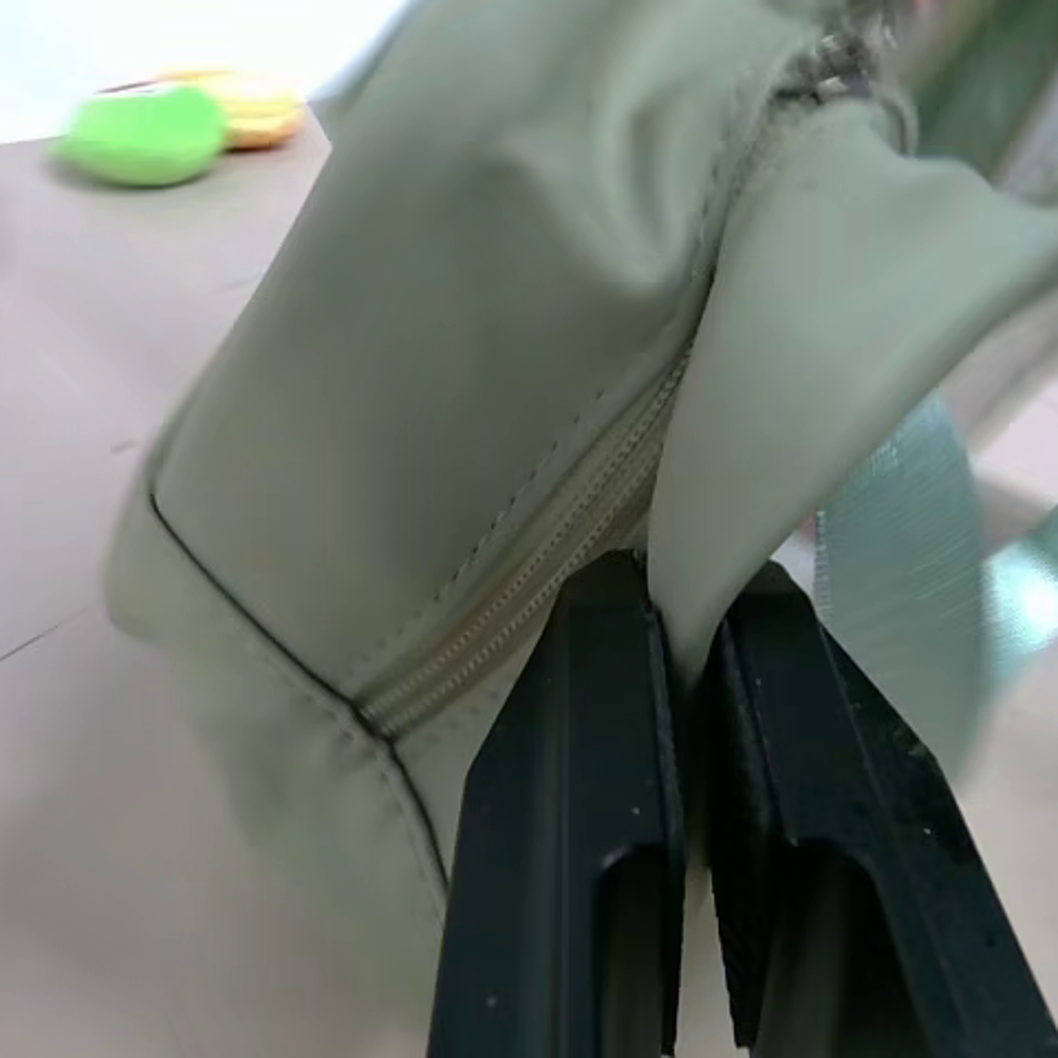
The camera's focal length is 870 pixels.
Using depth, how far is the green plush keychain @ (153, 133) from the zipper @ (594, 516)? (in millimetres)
504

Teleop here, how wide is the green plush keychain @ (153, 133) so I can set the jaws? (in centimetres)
8.3

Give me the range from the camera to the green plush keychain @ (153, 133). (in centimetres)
47.9

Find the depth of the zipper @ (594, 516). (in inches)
3.8

